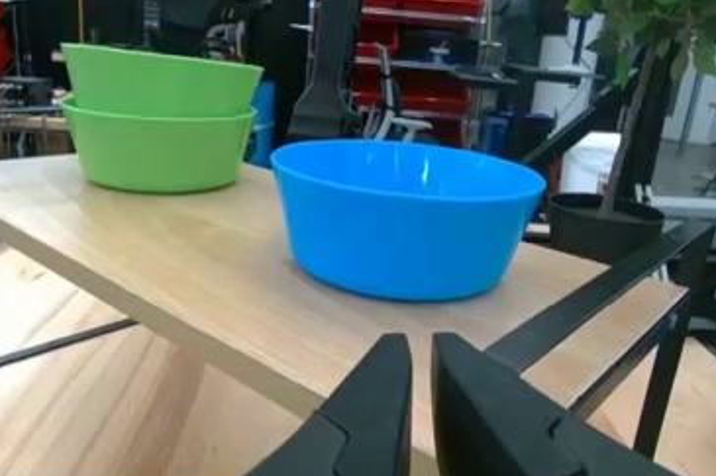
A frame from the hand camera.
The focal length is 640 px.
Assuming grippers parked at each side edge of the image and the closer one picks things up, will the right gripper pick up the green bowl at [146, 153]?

No.

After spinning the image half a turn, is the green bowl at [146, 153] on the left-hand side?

No.

